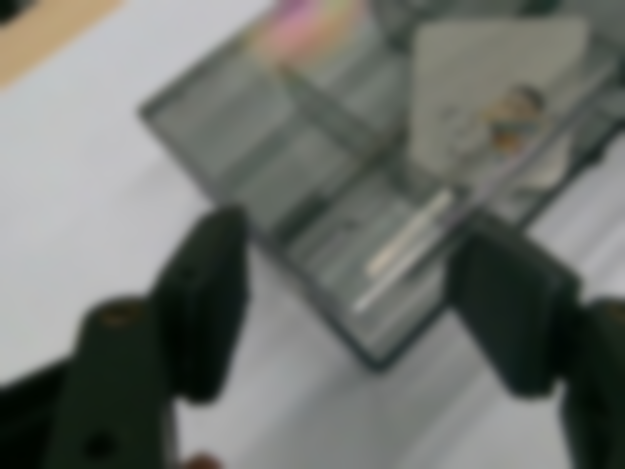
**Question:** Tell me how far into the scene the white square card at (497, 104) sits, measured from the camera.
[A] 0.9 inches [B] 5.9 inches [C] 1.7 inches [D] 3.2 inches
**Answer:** B

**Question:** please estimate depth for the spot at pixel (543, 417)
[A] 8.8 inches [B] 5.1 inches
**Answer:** B

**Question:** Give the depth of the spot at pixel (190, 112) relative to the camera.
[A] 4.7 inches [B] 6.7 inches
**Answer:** B

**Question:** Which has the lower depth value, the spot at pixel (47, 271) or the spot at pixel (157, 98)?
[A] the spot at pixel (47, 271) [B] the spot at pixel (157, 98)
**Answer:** B

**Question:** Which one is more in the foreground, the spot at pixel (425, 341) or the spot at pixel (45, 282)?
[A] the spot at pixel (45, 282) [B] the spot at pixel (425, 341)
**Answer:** B

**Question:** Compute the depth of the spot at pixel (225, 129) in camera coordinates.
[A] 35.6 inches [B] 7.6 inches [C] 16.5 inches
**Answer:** B

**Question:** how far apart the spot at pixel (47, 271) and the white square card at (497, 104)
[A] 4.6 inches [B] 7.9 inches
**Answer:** B

